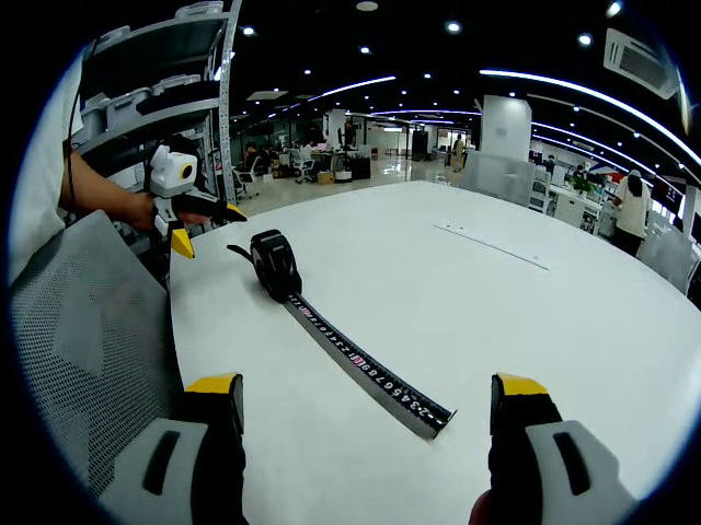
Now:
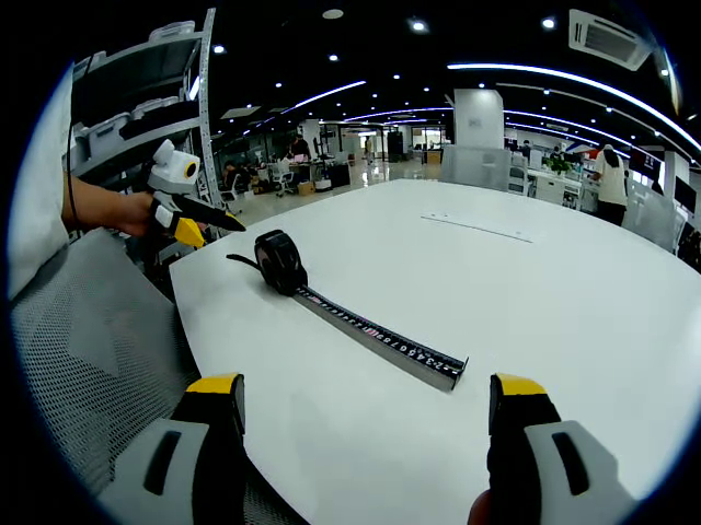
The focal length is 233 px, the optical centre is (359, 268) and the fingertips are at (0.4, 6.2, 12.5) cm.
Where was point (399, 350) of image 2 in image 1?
[383, 387]
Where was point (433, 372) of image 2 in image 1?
[415, 419]
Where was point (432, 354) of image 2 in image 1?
[418, 398]
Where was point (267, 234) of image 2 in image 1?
[264, 234]
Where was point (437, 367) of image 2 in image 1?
[422, 413]
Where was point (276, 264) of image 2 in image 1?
[269, 267]
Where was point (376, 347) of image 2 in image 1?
[360, 378]
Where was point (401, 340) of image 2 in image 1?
[388, 375]
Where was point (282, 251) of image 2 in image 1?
[275, 255]
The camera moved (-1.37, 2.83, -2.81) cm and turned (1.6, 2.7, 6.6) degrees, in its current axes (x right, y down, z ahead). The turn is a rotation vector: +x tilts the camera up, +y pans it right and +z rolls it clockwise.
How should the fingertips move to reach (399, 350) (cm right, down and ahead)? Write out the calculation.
Match in image 1: (383, 387)
Lens distortion: too large to triangulate
Depth ≈ 21.1 cm
Right of the camera ≈ 3.8 cm
Down from the camera ≈ 7.9 cm
Offset = (right, down, depth) - fingertips = (3.8, 7.9, 21.1) - (0.4, 6.2, 12.5) = (3.4, 1.7, 8.6) cm
If I closed now, would that point be between the fingertips? no
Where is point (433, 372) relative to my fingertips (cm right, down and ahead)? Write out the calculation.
Match in image 1: (415, 419)
Lens distortion: too large to triangulate
Depth ≈ 18.5 cm
Right of the camera ≈ 6.5 cm
Down from the camera ≈ 9.2 cm
Offset = (right, down, depth) - fingertips = (6.5, 9.2, 18.5) - (0.4, 6.2, 12.5) = (6.1, 3.0, 6.0) cm
If I closed now, would that point be between the fingertips? no
